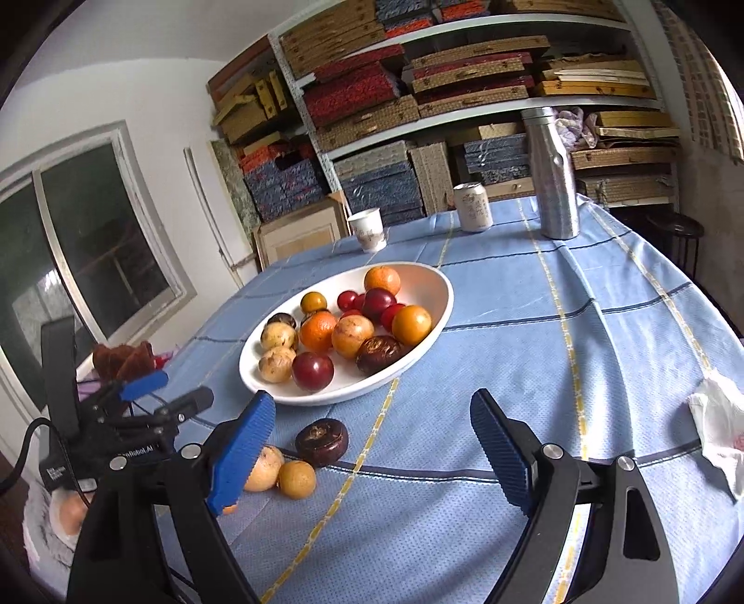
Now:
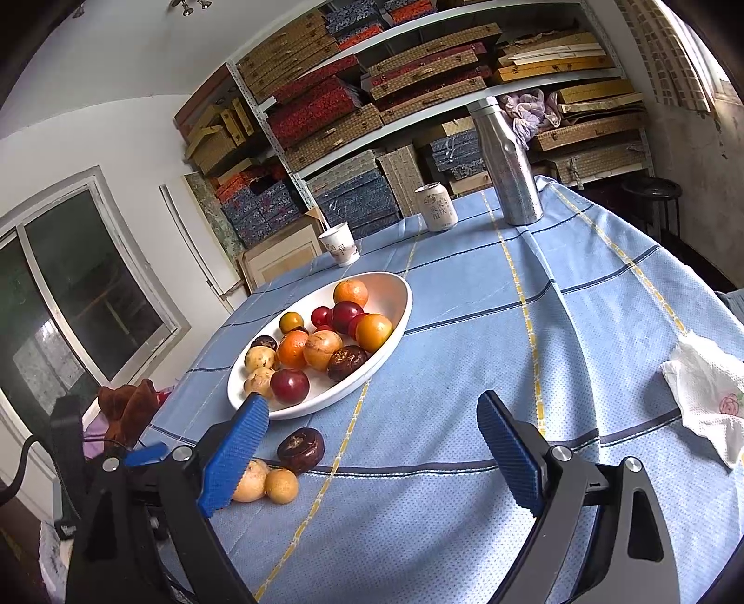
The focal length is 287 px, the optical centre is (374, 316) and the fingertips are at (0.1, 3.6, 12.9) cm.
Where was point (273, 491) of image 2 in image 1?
[289, 484]
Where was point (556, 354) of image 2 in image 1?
[597, 372]
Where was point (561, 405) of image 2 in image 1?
[601, 424]
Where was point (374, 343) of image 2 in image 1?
[412, 336]
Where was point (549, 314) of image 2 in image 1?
[590, 332]
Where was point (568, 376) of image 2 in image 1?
[608, 396]
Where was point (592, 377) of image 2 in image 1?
[629, 399]
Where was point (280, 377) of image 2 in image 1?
[304, 360]
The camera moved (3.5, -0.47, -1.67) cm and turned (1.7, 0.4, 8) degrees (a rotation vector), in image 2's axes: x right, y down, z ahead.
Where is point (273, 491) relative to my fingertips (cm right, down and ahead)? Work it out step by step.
Same point in image 1: (289, 484)
Lens distortion: too large to triangulate
Depth by eye ≈ 18.0 cm
Right of the camera ≈ -7.7 cm
Down from the camera ≈ 13.4 cm
Offset = (right, down, depth) - fingertips = (-7.7, 13.4, 18.0) - (0.1, 3.6, 12.9) = (-7.8, 9.8, 5.1) cm
Would the fingertips close on that exact spot? no
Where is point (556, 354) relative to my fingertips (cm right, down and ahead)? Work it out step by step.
Same point in image 1: (597, 372)
Lens distortion: too large to triangulate
Depth by eye ≈ 18.3 cm
Right of the camera ≈ 13.7 cm
Down from the camera ≈ 2.8 cm
Offset = (right, down, depth) - fingertips = (13.7, 2.8, 18.3) - (0.1, 3.6, 12.9) = (13.6, -0.8, 5.4) cm
Would the fingertips close on that exact spot? no
